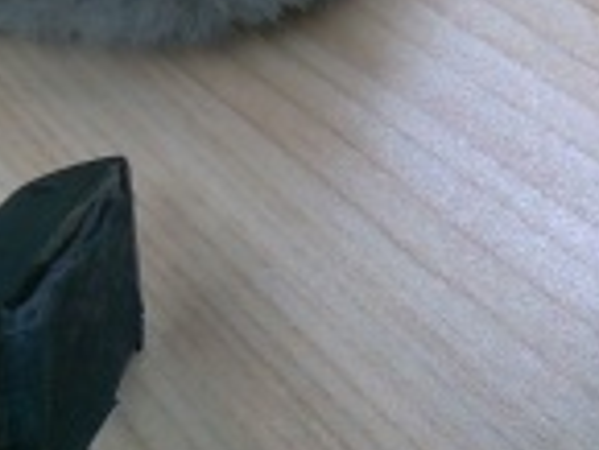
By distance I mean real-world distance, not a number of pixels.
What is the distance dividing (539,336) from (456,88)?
0.04 metres

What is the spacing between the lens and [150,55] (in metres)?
0.12

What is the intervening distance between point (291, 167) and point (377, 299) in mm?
21

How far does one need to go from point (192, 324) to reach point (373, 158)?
0.03 meters

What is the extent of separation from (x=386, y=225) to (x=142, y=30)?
0.04 metres

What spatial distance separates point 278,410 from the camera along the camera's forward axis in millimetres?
104

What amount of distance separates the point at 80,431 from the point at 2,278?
15 mm

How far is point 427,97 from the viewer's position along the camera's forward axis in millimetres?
118

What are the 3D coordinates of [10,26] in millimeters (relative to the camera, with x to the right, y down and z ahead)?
(-39, -27, 125)

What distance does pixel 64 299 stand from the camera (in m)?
0.07

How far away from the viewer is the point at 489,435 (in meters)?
0.10

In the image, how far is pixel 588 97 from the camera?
0.382 feet

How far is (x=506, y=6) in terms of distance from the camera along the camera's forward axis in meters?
0.12

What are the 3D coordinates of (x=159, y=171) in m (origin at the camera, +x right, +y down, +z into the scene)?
(-0.018, -0.007, 0.117)

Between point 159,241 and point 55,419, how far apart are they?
0.04 metres

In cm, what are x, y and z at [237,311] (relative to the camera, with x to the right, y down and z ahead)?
(-0.7, 1.0, 10.9)

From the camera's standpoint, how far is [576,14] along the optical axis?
0.398 ft

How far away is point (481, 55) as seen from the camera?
120 millimetres
